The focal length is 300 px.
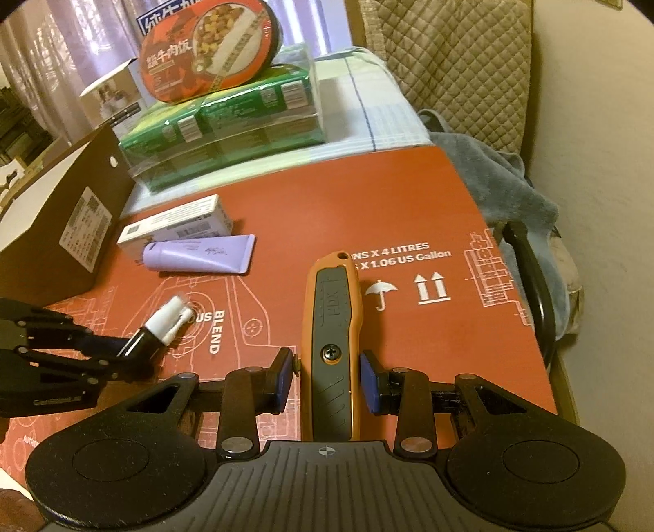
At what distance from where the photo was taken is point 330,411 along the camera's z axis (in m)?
0.123

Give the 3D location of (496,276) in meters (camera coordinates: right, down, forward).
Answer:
(0.127, -0.005, 0.205)

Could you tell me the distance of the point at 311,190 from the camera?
0.304 metres

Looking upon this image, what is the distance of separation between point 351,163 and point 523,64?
625 millimetres

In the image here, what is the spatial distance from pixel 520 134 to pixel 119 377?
3.069 feet

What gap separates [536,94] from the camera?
1.873 ft

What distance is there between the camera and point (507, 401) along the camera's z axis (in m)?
0.070

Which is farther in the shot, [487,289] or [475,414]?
[487,289]

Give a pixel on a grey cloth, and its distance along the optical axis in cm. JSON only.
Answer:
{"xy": [502, 184], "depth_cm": 52.3}

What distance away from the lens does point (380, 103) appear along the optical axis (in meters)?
0.395

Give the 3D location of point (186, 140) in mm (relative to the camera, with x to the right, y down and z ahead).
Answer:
(-173, -176, 320)

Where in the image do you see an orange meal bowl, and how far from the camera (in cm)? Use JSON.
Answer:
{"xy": [208, 49], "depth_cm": 26.6}

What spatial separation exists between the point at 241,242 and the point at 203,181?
0.156 metres

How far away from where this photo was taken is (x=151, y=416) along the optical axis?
6.0 centimetres

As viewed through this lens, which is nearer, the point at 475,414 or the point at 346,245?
the point at 475,414

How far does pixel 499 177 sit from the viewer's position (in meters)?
0.521

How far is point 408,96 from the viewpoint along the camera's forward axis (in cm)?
58.3

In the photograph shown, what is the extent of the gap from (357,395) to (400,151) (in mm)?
282

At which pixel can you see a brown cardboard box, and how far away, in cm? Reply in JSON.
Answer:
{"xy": [69, 213], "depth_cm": 26.5}
